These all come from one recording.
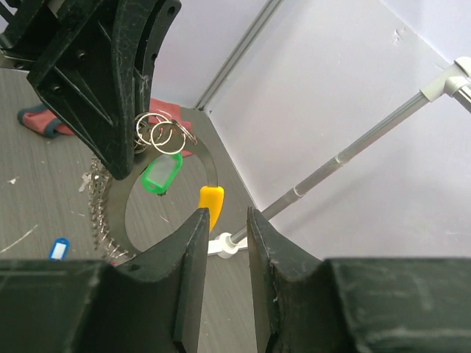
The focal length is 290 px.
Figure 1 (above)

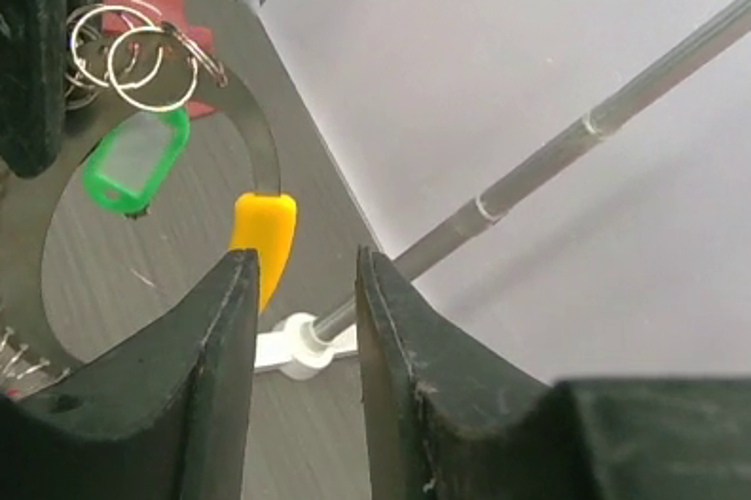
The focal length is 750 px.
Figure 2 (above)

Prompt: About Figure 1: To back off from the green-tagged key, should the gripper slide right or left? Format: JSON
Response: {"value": "right"}

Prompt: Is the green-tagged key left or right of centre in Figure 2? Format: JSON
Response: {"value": "left"}

